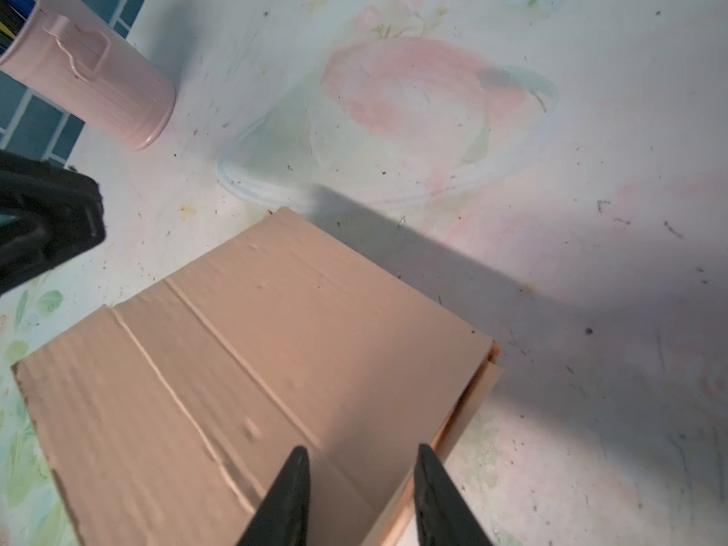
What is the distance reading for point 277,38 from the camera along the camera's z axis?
0.31m

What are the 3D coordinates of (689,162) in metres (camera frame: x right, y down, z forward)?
(0.164, -0.052, 0.162)

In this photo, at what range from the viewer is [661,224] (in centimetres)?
15.9

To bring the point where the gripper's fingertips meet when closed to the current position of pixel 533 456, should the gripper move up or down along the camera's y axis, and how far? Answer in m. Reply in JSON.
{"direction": "down", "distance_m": 0.031}

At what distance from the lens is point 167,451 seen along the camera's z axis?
104 mm

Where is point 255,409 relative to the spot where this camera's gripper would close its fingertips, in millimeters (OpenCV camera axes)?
(-38, -6, 21)

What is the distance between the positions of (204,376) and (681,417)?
8.17 inches

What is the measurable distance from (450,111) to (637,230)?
13.0 cm

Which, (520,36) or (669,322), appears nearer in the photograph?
(669,322)

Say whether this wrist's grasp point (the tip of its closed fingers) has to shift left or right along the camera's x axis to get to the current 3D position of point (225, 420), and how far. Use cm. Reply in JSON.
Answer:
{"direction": "left", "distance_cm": 4.8}

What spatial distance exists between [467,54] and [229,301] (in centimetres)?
22.5

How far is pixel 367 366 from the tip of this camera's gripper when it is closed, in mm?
38

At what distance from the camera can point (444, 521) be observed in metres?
0.06

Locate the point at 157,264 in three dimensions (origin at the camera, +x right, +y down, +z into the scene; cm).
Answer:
(-20.3, -0.7, 29.8)

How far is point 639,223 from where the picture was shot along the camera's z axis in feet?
0.53

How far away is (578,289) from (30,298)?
57.4cm

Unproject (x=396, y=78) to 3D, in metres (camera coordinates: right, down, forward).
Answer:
(0.025, -0.140, 0.245)

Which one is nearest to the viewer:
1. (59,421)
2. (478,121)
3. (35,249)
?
(35,249)

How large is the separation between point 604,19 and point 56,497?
556 mm

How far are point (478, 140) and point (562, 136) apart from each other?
0.05m

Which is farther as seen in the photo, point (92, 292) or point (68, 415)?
point (92, 292)

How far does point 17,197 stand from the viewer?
0.277 ft

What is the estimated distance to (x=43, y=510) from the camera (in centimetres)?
27.4

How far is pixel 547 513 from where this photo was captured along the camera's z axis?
0.14m

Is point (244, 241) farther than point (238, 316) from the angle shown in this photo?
Yes

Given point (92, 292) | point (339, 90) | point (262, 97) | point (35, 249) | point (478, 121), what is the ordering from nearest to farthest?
point (35, 249)
point (478, 121)
point (339, 90)
point (262, 97)
point (92, 292)

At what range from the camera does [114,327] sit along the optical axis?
0.466 feet
